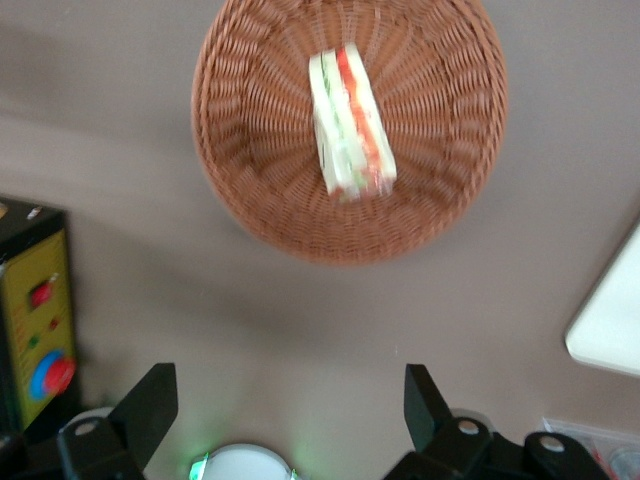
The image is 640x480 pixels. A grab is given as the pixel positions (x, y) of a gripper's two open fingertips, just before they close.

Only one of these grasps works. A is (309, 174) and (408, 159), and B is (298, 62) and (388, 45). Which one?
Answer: A

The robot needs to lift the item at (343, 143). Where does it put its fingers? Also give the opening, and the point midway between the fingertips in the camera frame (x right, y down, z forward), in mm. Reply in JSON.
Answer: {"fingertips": [[313, 166], [407, 156]], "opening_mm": 81, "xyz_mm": [32, -72, 333]}

